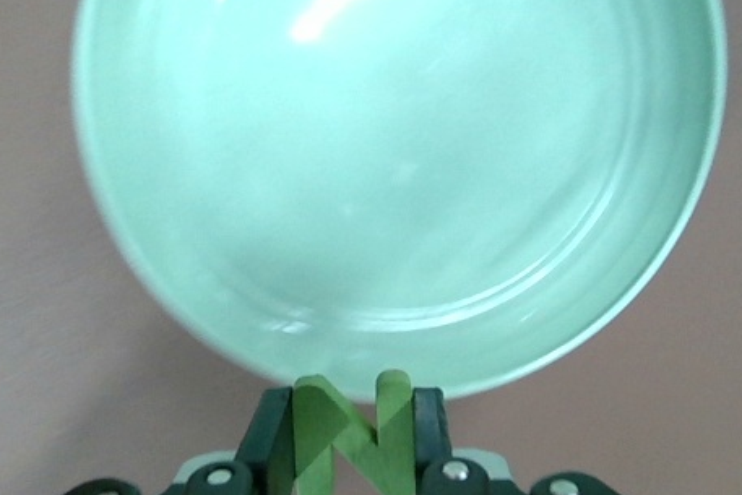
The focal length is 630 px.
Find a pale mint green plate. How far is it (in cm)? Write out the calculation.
Pixel: (406, 93)
Edges: (73, 99), (723, 99)
Size in the image = 723 - 73 = 650 px
Physical size ≈ 20.2 cm
Depth = focal length · physical size / size in the image = 630 · 20.2 / 650 = 19.6 cm
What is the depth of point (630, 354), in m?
0.25
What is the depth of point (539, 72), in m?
0.21
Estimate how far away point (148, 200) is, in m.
0.20
